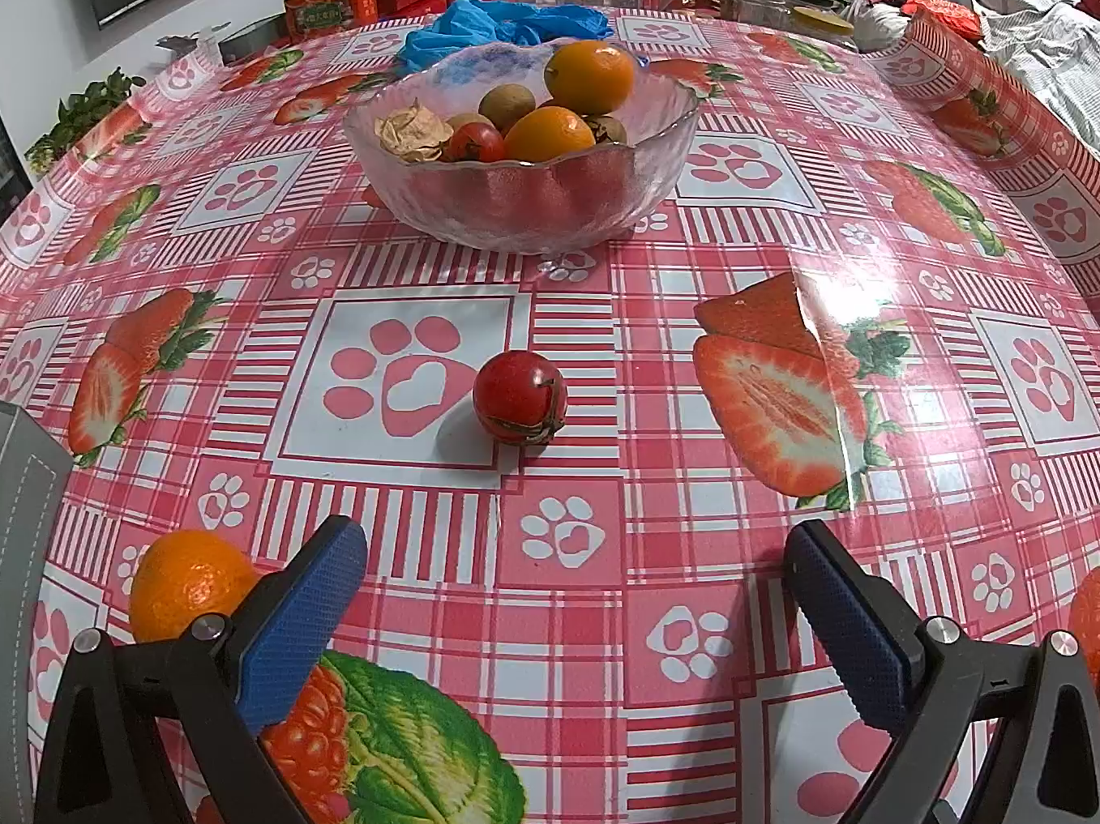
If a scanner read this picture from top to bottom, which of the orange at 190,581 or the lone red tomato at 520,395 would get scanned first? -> the lone red tomato
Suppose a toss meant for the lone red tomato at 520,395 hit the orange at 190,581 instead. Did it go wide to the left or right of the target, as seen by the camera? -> left
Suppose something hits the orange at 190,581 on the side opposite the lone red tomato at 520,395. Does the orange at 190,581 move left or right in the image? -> right
